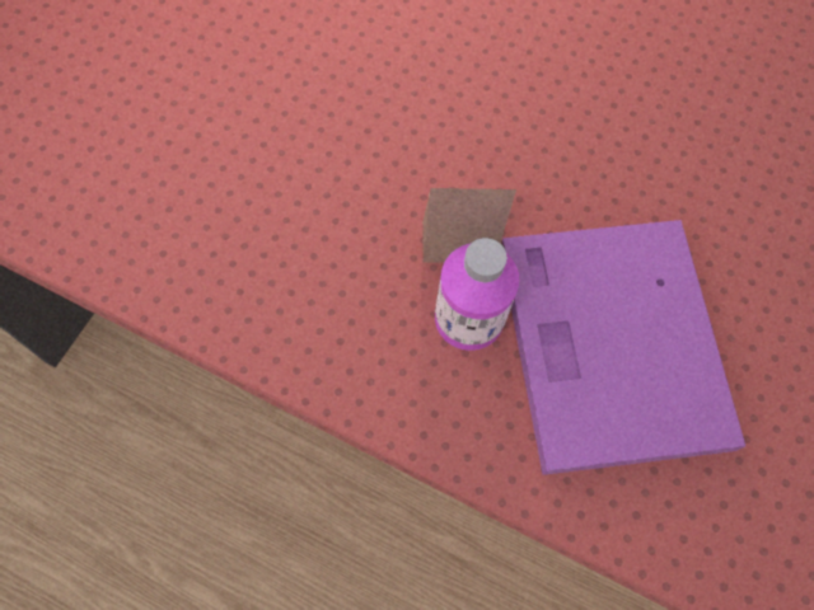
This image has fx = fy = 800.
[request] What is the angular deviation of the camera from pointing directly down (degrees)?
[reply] Roughly 22 deg
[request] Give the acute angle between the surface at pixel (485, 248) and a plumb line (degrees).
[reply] Roughly 90 deg
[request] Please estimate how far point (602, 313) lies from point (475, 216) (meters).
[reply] Roughly 0.14 m
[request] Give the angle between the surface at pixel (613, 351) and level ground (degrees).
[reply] Roughly 0 deg
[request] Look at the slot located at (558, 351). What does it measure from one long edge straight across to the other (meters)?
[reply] Roughly 0.03 m
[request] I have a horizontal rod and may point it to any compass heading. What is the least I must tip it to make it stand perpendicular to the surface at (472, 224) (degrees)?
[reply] Roughly 0 deg
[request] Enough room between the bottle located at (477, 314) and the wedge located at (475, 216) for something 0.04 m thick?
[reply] No
